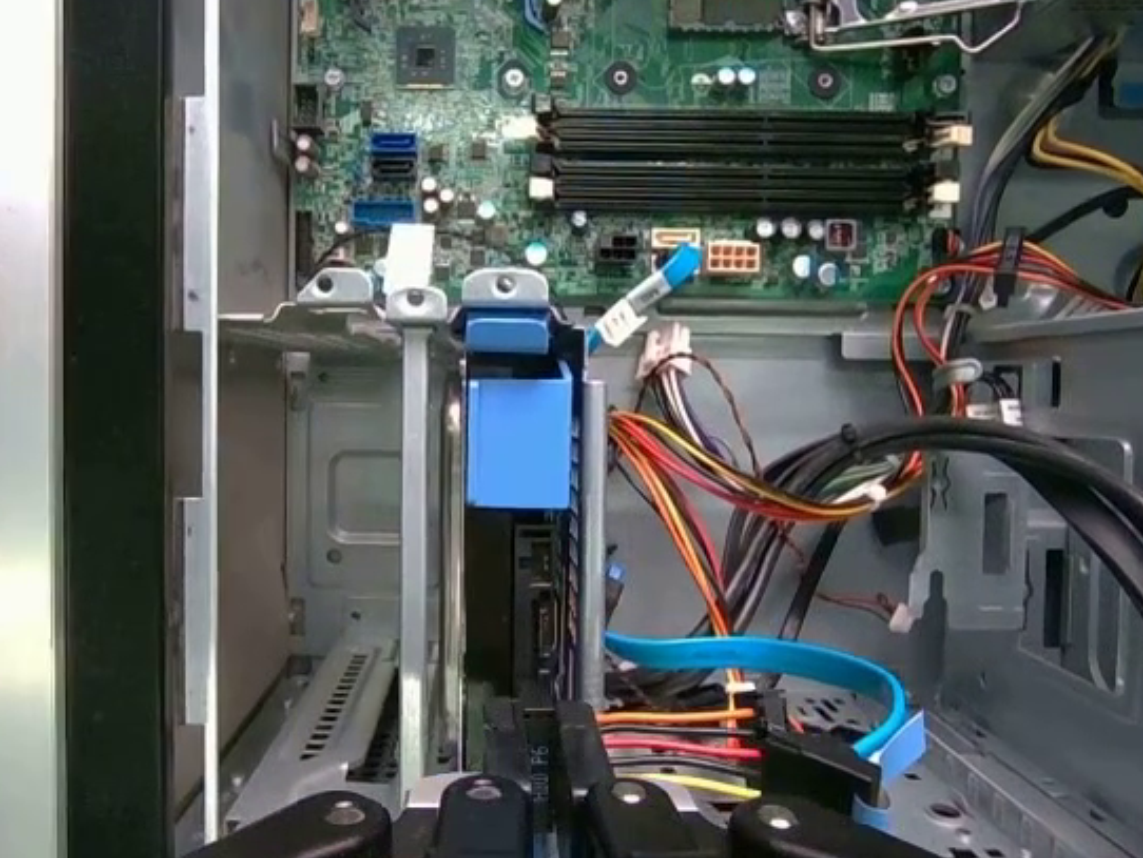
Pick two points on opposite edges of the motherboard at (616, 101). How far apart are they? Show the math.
Physical span ≈ 24.3 cm
Edge pixels: (294, 101), (960, 101)
Span in pixels = 960 - 294 = 666 px
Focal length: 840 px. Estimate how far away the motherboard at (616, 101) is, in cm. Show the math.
Depth = focal length · physical span / span in pixels = 840 · 24.3 / 666 = 30.6 cm
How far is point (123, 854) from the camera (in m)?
0.156
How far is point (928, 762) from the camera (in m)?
0.256
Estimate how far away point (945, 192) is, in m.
0.284
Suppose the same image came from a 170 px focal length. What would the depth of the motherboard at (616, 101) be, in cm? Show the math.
Depth = focal length · physical span / span in pixels = 170 · 24.3 / 666 = 6.2 cm
